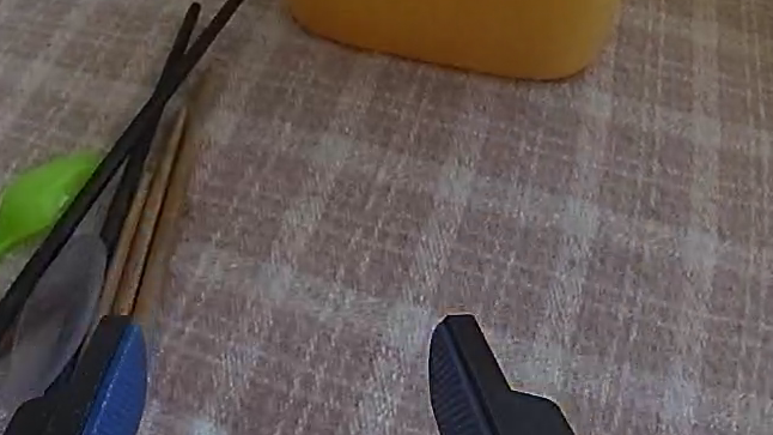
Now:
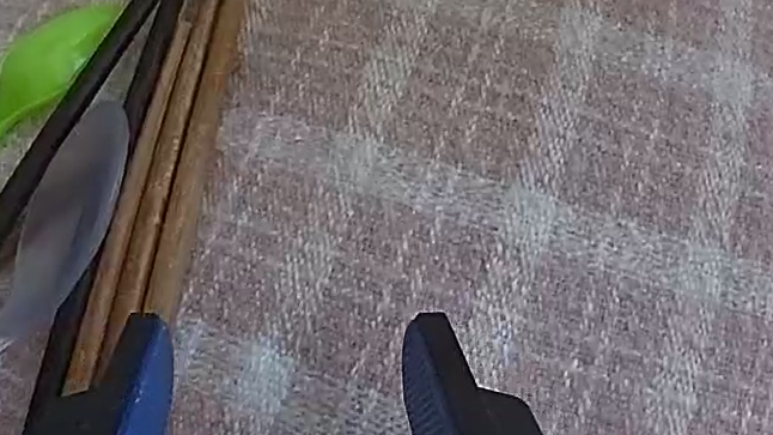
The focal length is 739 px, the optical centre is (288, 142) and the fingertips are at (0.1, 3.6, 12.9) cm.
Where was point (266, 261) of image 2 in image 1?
[206, 358]
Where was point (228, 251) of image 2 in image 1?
[177, 350]
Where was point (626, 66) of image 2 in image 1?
[491, 210]
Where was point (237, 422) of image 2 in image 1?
out of view
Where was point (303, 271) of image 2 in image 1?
[234, 365]
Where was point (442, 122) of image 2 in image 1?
[343, 255]
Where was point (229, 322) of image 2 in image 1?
[177, 403]
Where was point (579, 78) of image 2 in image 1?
[452, 220]
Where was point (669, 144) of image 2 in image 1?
[522, 270]
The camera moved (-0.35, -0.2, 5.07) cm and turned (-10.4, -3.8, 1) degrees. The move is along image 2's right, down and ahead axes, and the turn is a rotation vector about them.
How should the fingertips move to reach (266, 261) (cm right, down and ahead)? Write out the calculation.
Same point in image 1: (206, 358)
Lens distortion: too large to triangulate
Estimated depth ≈ 15.0 cm
Right of the camera = (x − centre x) × depth / focal length = (266 − 288) × 15.0 / 739 = -0.4 cm
Down from the camera = (y − centre y) × depth / focal length = (261 − 142) × 15.0 / 739 = 2.4 cm
From the fingertips = (right, down, depth) − fingertips = (-0.4, 2.4, 15.0) − (0.1, 3.6, 12.9) = (-0.5, -1.2, 2.1) cm
Between the fingers? no
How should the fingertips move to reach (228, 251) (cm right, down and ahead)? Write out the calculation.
Same point in image 1: (177, 350)
Lens distortion: too large to triangulate
Estimated depth ≈ 15.3 cm
Right of the camera = (x − centre x) × depth / focal length = (228 − 288) × 15.3 / 739 = -1.2 cm
Down from the camera = (y − centre y) × depth / focal length = (251 − 142) × 15.3 / 739 = 2.3 cm
From the fingertips = (right, down, depth) − fingertips = (-1.2, 2.3, 15.3) − (0.1, 3.6, 12.9) = (-1.3, -1.3, 2.4) cm
Between the fingers? no
